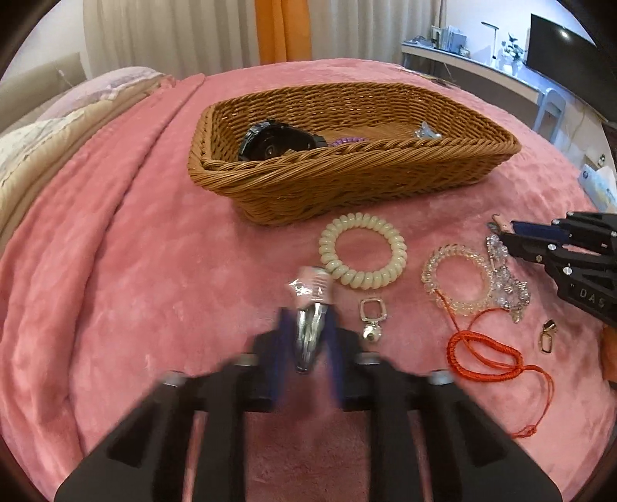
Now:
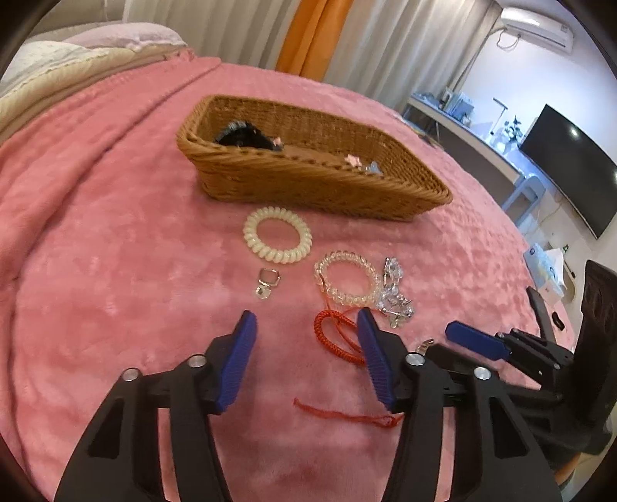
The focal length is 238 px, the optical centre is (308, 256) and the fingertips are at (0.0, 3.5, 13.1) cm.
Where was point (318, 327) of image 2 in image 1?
[451, 358]
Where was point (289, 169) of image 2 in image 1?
[354, 165]
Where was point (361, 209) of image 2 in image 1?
[436, 183]
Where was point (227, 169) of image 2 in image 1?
[275, 189]
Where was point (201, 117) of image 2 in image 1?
[210, 134]
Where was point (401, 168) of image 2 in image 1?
[450, 122]
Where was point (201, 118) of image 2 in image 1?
[211, 134]
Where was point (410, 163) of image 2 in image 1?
[459, 114]
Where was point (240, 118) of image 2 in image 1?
[255, 119]
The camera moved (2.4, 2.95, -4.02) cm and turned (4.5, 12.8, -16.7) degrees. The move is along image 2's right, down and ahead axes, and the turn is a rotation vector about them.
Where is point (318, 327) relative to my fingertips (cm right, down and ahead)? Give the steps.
Match in image 1: (451, 358)
Lens distortion: too large to triangulate
Estimated depth: about 13.9 cm
Right of the camera: about 0.6 cm
Down from the camera: about 4.3 cm
From the fingertips = (right, down, depth) - fingertips = (0.6, 4.3, 13.9) - (0.0, 3.5, 13.1) = (0.6, 0.8, 0.8) cm
Between the fingers? maybe
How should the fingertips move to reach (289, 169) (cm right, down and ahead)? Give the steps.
Match in image 1: (354, 165)
Lens distortion: too large to triangulate
Estimated depth: about 15.5 cm
Right of the camera: about -1.3 cm
Down from the camera: about -5.9 cm
From the fingertips = (right, down, depth) - fingertips = (-1.3, -5.9, 15.5) - (0.0, 3.5, 13.1) = (-1.3, -9.4, 2.4) cm
Between the fingers? no
